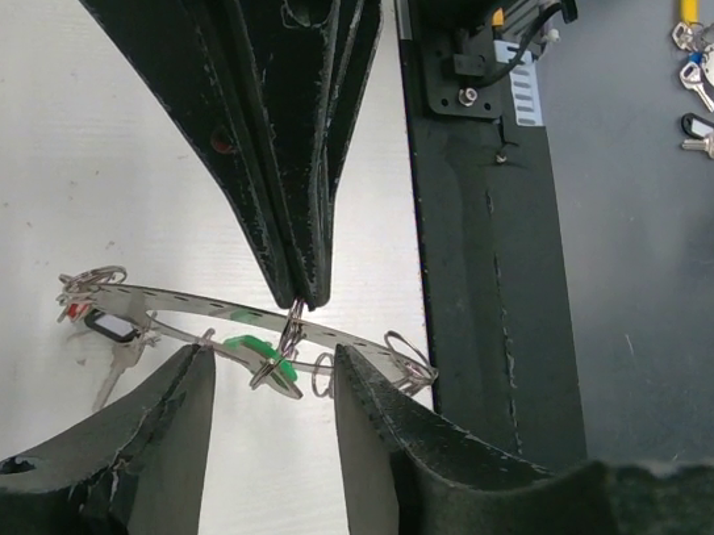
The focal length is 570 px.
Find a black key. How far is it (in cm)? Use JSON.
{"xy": [108, 326], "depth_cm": 33.6}
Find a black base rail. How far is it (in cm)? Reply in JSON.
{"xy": [489, 232], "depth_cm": 43.7}
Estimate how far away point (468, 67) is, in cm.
43.4
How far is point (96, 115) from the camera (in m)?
0.354
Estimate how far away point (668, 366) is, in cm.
47.9
